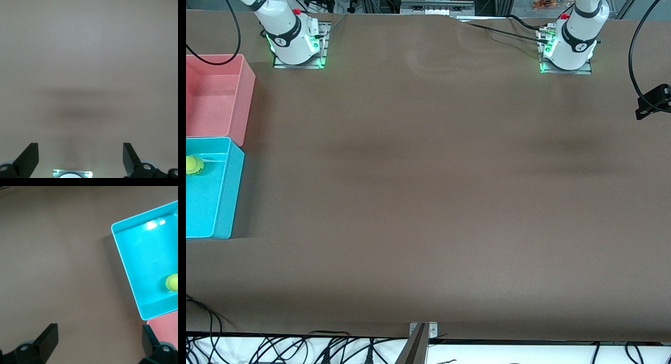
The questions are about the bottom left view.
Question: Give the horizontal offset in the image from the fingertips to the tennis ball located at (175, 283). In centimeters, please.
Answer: Probably 23.5 cm right.

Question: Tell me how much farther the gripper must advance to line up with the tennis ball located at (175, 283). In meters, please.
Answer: Approx. 0.326 m.

